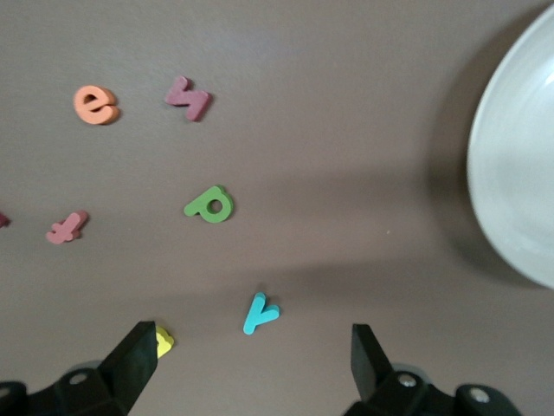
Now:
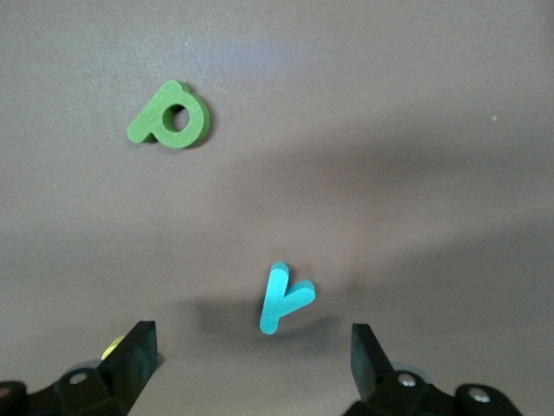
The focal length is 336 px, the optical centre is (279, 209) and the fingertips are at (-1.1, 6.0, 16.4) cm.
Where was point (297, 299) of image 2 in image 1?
[268, 315]
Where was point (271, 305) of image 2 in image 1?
[252, 317]
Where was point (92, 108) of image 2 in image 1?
[163, 194]
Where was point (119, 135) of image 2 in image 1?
[176, 208]
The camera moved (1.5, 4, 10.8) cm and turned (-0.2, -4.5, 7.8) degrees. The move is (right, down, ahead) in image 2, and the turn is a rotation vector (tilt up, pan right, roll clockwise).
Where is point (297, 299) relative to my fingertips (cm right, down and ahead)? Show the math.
Same point in image 1: (268, 315)
Lens distortion: small
Corrected for the turn = (268, 315) rotated by (0.2, 4.5, -7.8) degrees = (309, 313)
Disparity in y = 313 - 299 = 14 px
Pixels from centre = 313 - 209 = 104 px
Depth = (focal length * move down - pixels from centre * move ahead) / disparity = (336 * 4 - 104 * 10.8) / 14 = (1344 - 1123.2) / 14 = 220.8 / 14 = 15.8 cm
Right of the camera = (x - centre x) * depth / focal length = (297 - 279) * 15.8 / 336 = 0.8 cm
Down from the camera = (y - centre y) * depth / focal length = (299 - 209) * 15.8 / 336 = 4.2 cm
From the fingertips = (right, down, depth) - fingertips = (0.8, 4.2, 15.8) - (-1.1, 6.0, 16.4) = (1.9, -1.8, -0.6) cm
Is that point where the fingertips would close? no
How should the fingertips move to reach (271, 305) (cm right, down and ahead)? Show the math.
Same point in image 1: (252, 317)
Lens distortion: small
Corrected for the turn = (252, 317) rotated by (0.2, 4.5, -7.8) degrees = (293, 316)
Disparity in x = 293 - 271 = 22 px
Pixels from centre = 293 - 279 = 14 px
Depth = (focal length * move right - pixels from centre * move ahead) / disparity = (336 * 1.5 - 14 * 10.8) / 22 = (504 - 151.2) / 22 = 352.8 / 22 = 16.0 cm
Right of the camera = (x - centre x) * depth / focal length = (271 - 279) * 16.0 / 336 = -0.4 cm
Down from the camera = (y - centre y) * depth / focal length = (305 - 209) * 16.0 / 336 = 4.6 cm
From the fingertips = (right, down, depth) - fingertips = (-0.4, 4.6, 16.0) - (-1.1, 6.0, 16.4) = (0.7, -1.4, -0.4) cm
Is that point where the fingertips would close? maybe
